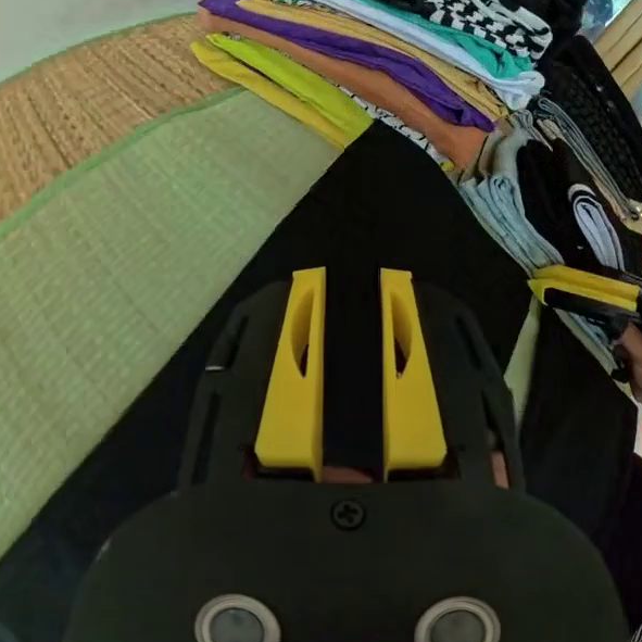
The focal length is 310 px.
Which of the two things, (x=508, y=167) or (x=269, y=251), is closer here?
(x=269, y=251)

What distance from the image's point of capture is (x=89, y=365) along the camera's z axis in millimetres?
185

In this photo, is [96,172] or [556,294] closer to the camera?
[96,172]

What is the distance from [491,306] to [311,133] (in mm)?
288

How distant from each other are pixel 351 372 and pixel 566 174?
374 mm

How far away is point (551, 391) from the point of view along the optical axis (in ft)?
0.959

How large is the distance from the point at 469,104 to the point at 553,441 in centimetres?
37.5

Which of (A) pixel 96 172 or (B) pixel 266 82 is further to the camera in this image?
(B) pixel 266 82

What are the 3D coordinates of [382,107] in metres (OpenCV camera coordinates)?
(0.065, -0.233, 0.276)

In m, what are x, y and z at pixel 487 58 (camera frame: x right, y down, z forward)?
(0.144, -0.228, 0.176)

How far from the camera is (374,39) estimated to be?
213 mm

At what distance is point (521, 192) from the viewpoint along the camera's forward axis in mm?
333

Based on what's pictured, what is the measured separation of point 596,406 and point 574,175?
1.058 feet

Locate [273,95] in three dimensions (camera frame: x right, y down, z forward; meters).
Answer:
(-0.065, -0.273, 0.307)

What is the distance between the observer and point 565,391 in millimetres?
300

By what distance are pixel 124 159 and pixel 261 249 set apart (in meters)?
0.171

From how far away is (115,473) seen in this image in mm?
166

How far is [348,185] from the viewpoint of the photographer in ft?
0.922

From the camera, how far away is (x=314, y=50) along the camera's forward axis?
0.247 metres

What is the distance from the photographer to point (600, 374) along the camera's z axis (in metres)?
0.336

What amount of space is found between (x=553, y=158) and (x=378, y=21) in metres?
0.332
